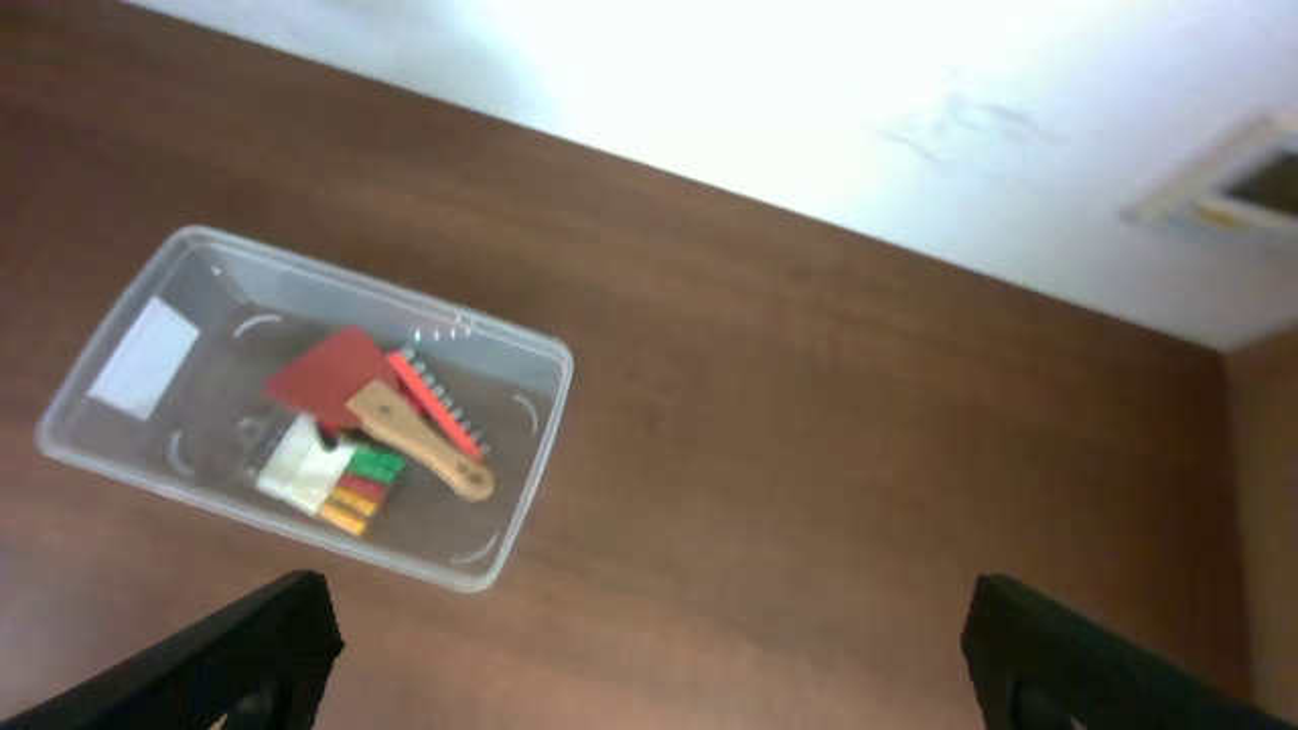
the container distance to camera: 519 millimeters
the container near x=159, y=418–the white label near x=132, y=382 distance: 52 millimeters
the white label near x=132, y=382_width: 46 millimeters
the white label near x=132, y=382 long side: 80 millimeters
